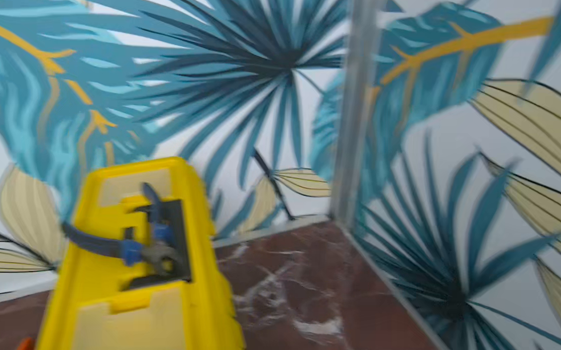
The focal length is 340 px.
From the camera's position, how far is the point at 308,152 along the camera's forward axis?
2.093 feet

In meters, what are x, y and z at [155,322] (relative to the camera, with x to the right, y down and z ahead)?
(-0.107, 0.117, 0.270)

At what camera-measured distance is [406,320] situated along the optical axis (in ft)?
1.640

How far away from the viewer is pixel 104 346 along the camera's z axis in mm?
248

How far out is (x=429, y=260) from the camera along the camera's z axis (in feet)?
1.722

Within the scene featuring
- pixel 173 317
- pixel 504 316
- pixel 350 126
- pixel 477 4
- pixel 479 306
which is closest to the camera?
pixel 173 317

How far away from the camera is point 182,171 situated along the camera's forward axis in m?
0.454

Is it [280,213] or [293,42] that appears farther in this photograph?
[280,213]

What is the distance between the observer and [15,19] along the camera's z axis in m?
0.373

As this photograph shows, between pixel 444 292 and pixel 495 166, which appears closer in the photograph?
pixel 495 166

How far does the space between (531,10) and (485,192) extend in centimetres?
17.0

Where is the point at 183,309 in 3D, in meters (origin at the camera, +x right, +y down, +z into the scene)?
(-0.085, 0.109, 0.280)

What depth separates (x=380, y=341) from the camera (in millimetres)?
471

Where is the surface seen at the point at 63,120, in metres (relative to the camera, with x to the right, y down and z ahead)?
(-0.310, -0.073, 0.442)

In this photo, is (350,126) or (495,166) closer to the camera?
(495,166)

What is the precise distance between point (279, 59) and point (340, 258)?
318mm

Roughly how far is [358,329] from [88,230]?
1.231 ft

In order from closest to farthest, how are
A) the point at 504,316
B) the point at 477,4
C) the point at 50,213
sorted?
1. the point at 477,4
2. the point at 504,316
3. the point at 50,213

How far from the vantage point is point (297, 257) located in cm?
58.9

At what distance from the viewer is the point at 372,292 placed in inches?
21.20

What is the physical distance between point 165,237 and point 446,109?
36.0 centimetres

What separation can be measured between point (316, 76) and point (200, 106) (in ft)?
0.642

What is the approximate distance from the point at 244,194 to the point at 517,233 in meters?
0.384
